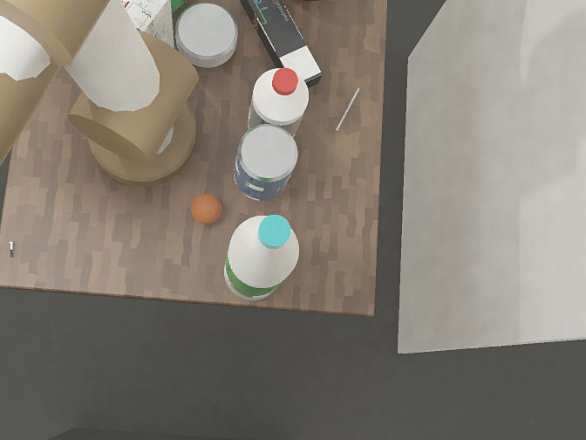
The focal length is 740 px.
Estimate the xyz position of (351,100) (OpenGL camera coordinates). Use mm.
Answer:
(83, 167, -1049)

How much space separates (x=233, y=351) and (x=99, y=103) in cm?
112.5

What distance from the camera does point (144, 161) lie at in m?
0.869

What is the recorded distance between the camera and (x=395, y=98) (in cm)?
200.8

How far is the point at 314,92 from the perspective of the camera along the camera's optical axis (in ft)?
3.442

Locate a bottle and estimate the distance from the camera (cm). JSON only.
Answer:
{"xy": [279, 99], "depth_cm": 89.5}

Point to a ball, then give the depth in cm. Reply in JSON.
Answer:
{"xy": [206, 209], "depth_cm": 95.7}

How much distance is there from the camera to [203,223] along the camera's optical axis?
970 millimetres

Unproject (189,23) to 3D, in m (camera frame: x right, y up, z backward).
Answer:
(-0.141, 0.268, -1.009)

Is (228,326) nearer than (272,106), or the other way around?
(272,106)

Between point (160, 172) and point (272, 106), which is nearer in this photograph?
point (272, 106)

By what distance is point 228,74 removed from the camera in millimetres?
1039

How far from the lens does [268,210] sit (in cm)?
100.7

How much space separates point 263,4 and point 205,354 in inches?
40.20

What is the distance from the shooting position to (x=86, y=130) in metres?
0.858

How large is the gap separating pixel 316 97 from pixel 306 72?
4.6cm

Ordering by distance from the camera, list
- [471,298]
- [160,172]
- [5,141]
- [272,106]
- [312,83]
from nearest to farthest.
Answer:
1. [5,141]
2. [272,106]
3. [160,172]
4. [312,83]
5. [471,298]

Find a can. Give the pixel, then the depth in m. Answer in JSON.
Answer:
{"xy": [207, 34], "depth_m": 1.009}

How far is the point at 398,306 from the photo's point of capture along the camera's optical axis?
6.224 feet

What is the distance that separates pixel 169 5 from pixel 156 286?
355 millimetres
